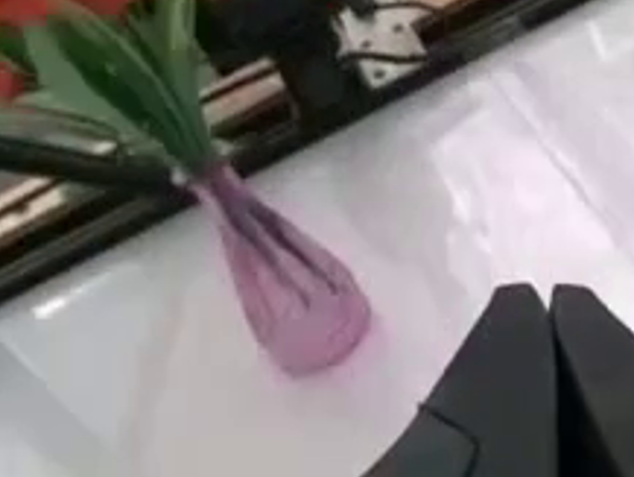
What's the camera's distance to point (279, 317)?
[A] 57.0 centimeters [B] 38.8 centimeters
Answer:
A
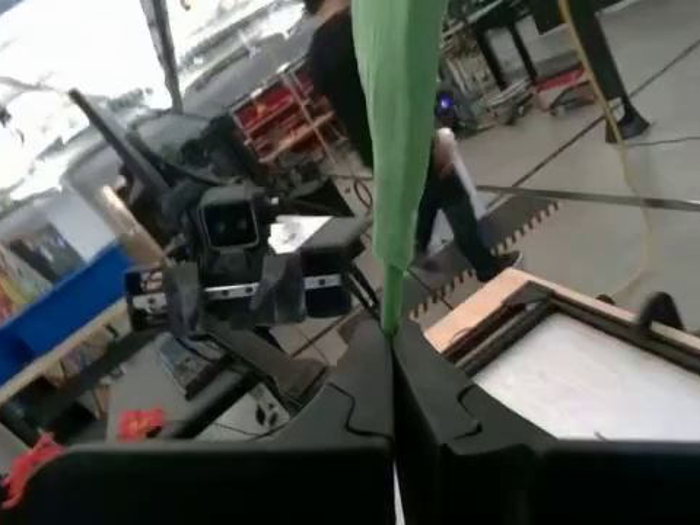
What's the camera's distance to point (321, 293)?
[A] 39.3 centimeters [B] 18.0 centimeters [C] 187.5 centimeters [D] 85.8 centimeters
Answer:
A
